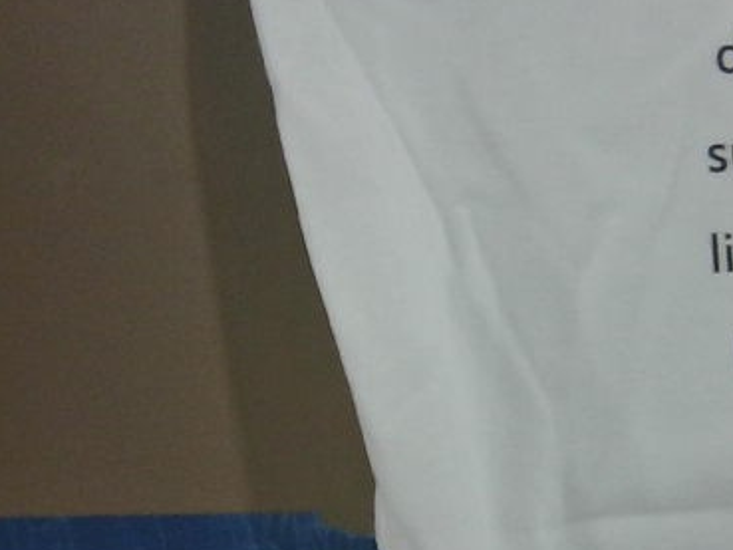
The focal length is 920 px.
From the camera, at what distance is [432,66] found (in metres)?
0.203

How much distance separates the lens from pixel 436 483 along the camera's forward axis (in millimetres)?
176

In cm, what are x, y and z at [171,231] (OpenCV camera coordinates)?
(-4.1, -0.9, 20.0)

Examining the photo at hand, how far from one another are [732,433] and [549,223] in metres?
0.061

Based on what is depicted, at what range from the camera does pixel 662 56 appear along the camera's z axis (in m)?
0.205

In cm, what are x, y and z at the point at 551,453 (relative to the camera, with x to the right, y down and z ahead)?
(3.9, 3.8, 19.3)

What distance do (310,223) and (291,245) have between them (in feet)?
0.036

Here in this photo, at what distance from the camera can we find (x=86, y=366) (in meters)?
0.196

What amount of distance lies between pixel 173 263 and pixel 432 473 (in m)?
0.071

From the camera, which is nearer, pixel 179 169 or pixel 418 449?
pixel 418 449

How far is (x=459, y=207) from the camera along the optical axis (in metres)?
0.199

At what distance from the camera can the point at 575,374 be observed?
19.6cm

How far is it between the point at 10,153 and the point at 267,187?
0.054m

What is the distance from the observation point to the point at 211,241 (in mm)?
200

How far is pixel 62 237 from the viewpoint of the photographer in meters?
0.200

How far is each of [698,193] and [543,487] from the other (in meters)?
0.073

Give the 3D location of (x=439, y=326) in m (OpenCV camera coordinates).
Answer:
(0.015, 0.011, 0.191)

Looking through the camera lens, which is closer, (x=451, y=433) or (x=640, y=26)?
(x=451, y=433)

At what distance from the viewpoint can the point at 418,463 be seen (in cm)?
17.6
